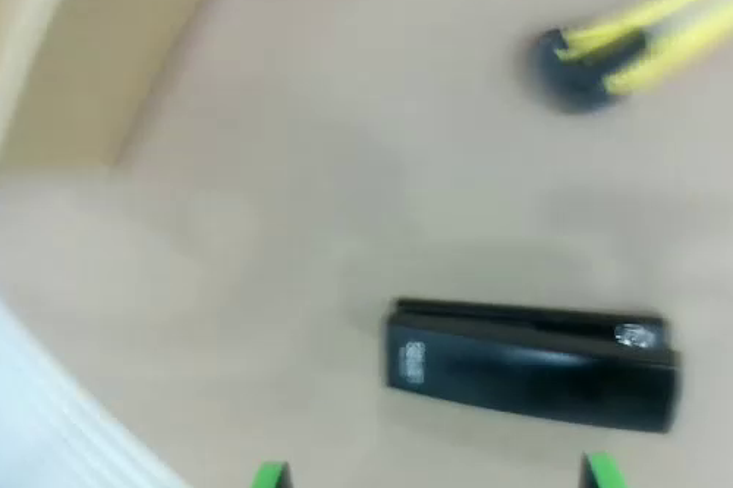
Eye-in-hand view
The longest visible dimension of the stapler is 11.2cm.
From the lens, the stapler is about 18.8cm away.
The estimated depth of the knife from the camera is 18.2cm.
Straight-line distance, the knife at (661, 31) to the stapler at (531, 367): 14.8cm.
